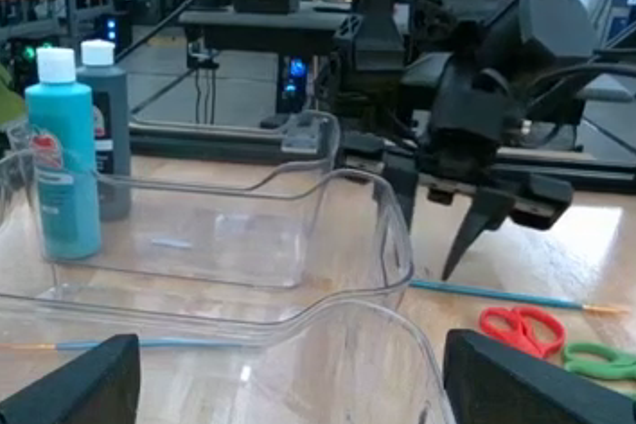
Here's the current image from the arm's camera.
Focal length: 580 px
From the camera's view, which side of the gripper, right or left, is the same side the light blue bottle at column 60, row 106 is on?
left
Sharing only one half of the picture, left or right, which half would mostly leave out the light blue bottle at column 60, row 106?
right
